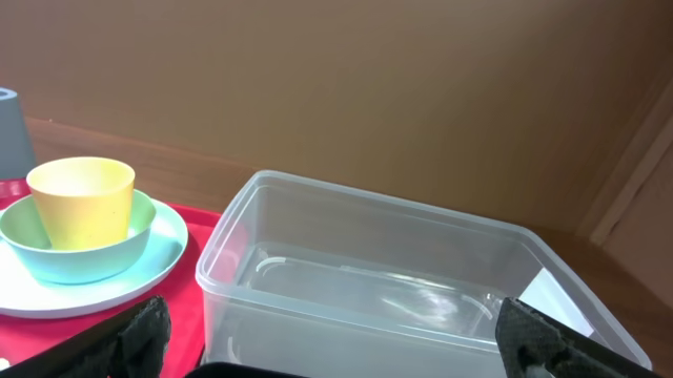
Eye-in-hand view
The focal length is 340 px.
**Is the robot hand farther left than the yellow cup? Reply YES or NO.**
NO

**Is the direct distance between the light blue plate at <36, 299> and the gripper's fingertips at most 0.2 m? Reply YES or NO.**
NO

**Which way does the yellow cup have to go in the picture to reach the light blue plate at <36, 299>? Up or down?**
down

